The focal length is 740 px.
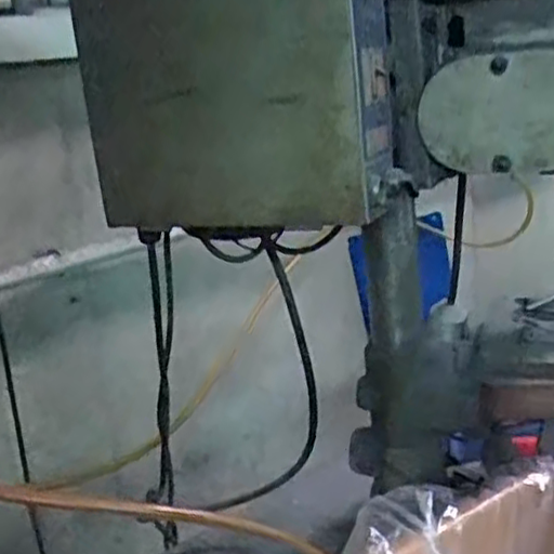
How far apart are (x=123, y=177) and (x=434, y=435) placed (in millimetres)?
522

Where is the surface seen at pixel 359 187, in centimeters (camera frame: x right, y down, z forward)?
(7.7, -8.3, 68.8)

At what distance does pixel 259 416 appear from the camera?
137.9 cm

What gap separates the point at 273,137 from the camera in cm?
69.5

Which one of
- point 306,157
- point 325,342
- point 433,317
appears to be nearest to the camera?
point 306,157

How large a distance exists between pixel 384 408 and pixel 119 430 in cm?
45.9

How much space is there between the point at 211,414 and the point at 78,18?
812mm

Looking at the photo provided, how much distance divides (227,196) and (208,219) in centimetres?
4.0

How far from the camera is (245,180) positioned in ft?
2.362

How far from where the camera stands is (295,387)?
136.6 cm

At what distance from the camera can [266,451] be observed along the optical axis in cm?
139.5

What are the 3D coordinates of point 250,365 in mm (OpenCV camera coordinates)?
(-48, 159, 1343)

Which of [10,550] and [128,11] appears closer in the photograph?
[128,11]

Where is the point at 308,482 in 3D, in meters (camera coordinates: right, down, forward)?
(0.058, 0.370, 1.353)

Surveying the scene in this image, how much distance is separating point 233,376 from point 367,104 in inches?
29.59

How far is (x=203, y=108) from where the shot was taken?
0.707 meters

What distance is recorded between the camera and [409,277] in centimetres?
90.4

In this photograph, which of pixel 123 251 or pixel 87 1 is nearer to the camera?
pixel 87 1

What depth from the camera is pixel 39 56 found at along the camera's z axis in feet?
3.477

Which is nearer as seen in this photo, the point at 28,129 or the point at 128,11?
the point at 128,11

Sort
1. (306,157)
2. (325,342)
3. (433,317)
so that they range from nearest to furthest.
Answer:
(306,157)
(433,317)
(325,342)

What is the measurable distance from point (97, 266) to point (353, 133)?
0.567m

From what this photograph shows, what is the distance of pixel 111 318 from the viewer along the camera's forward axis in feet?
3.769
